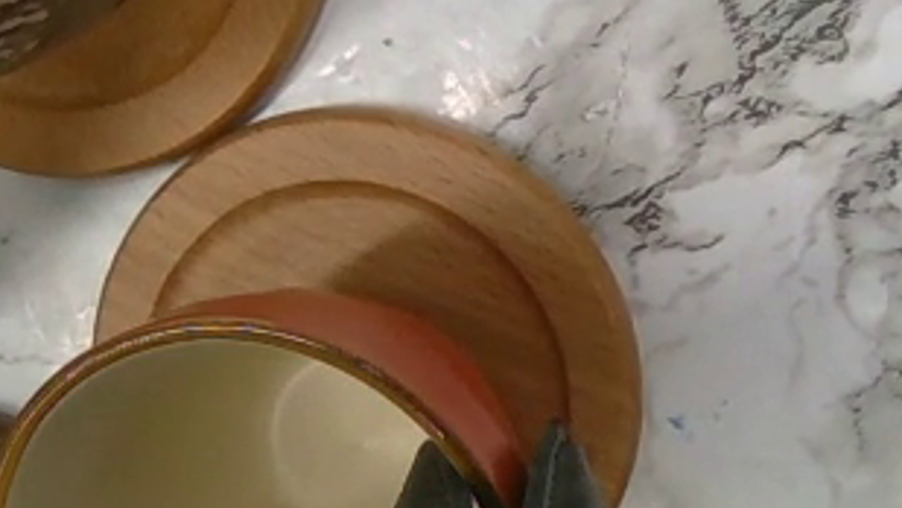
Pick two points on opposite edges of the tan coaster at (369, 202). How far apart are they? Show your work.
True span ≈ 7.9 cm
Edges: (158, 195), (636, 350)
Apparent span = sqrt((636 - 158)^2 + (350 - 195)^2) = 503 px
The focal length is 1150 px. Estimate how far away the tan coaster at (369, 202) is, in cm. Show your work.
Depth = focal length * true span / apparent span = 1150 * 7.9 / 503 = 18.1 cm
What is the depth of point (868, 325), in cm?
17.6
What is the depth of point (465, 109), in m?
0.177
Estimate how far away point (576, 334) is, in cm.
17.5
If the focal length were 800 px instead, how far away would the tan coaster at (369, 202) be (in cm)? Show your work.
Depth = focal length * true span / apparent span = 800 * 7.9 / 503 = 12.6 cm
